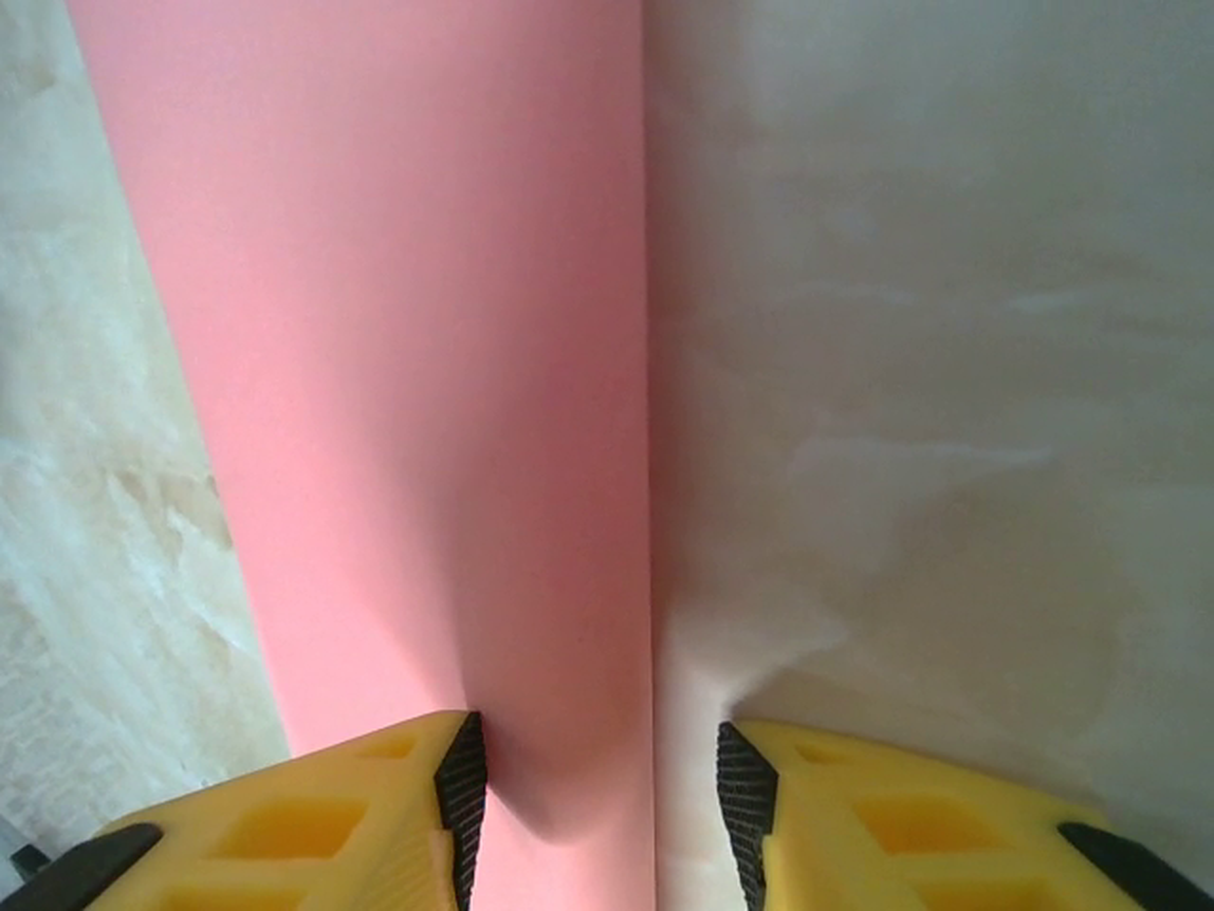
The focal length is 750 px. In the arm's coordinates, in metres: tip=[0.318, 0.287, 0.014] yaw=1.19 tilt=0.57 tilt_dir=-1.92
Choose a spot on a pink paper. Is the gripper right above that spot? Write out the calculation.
Pink paper: at (386, 190)
Where the gripper would land: (631, 722)
Offset right in the image ≈ -0.032 m
Offset up in the image ≈ 0.063 m
Image right, in the arm's axes = (cos(yaw), sin(yaw)) = (cos(1.19), sin(1.19)) = (0.372, 0.928)
Image up, in the arm's axes = (-sin(yaw), cos(yaw)) = (-0.928, 0.372)
Move = offset right × image right + offset up × image up = -0.032 × (0.372, 0.928) + 0.063 × (-0.928, 0.372) = (-0.070, -0.006) m
New position = tip + move = (0.318, 0.287) + (-0.070, -0.006) = (0.248, 0.281) m
Distance to move = √((-0.070)² + (-0.006)²) = 0.070 m
Lined up (within 0.02 m)? 0.070 ≥ 0.02, so no
